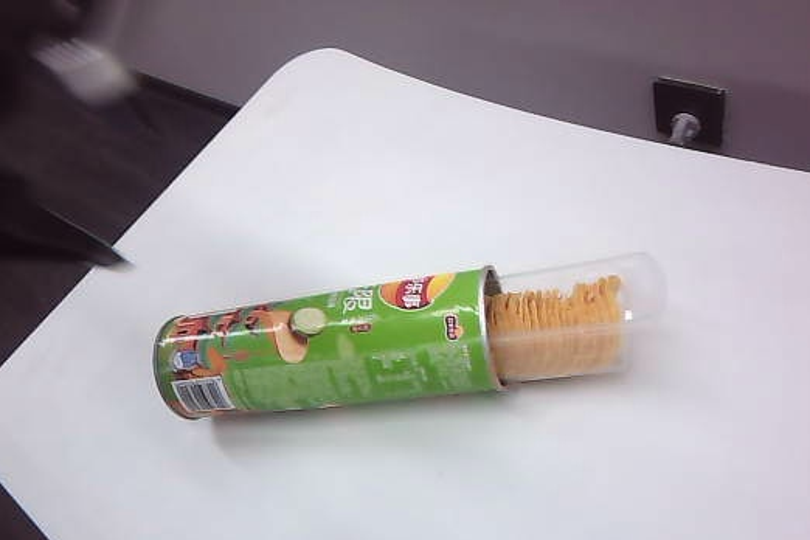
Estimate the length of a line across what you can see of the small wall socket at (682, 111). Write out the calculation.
Physical size ≈ 8.5 cm
Edge pixels: (655, 109), (723, 114)
Size in the image = √((723 - 655)² + (114 - 109)²) = 68 px
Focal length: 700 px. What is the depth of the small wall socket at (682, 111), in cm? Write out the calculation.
Depth = focal length × physical size / size in the image = 700 × 8.5 / 68 = 87.5 cm
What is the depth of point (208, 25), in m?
1.576
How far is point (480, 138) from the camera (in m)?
0.530
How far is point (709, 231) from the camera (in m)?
0.418
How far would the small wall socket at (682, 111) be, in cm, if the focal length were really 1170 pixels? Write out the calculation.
Depth = focal length × physical size / size in the image = 1170 × 8.5 / 68 = 146.2 cm
